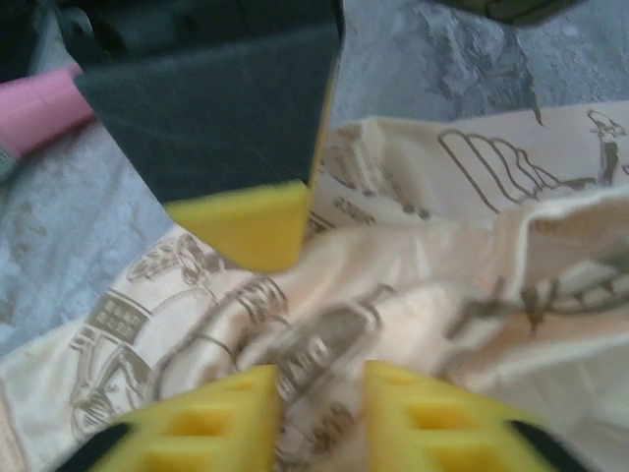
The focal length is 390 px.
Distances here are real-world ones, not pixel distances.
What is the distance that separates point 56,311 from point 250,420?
15.8 centimetres

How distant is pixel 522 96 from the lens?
231 mm

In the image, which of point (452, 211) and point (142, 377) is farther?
point (452, 211)

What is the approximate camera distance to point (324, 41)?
0.257 feet

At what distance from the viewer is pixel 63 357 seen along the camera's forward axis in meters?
0.17

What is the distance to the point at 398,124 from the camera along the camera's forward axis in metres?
0.21

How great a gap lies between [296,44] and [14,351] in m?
0.19

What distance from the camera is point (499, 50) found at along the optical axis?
252 millimetres

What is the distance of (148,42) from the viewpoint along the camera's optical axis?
0.08 metres

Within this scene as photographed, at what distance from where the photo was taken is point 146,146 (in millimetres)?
85

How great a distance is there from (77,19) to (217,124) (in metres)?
0.04

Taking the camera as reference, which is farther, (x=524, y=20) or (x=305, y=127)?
(x=524, y=20)

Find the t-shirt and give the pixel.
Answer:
(472, 285)

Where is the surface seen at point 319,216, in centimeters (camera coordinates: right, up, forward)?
(0.2, 0.9, 17.0)

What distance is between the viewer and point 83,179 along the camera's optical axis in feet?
0.72

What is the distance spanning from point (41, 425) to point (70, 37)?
0.15 meters

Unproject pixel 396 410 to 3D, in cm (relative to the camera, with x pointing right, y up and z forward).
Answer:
(1.4, -3.1, 6.8)

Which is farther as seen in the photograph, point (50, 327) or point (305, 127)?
point (50, 327)
